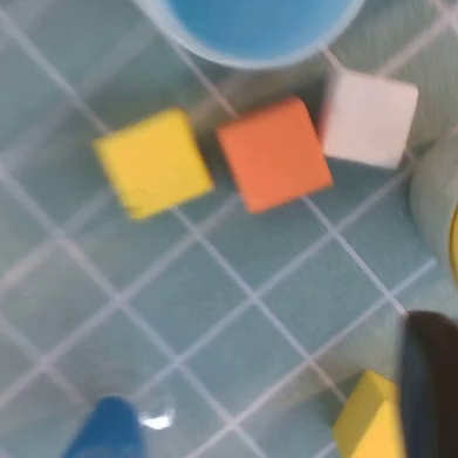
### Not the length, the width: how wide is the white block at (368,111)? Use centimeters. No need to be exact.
Probably around 4 cm.

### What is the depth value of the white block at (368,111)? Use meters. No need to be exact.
Close to 0.29 m.

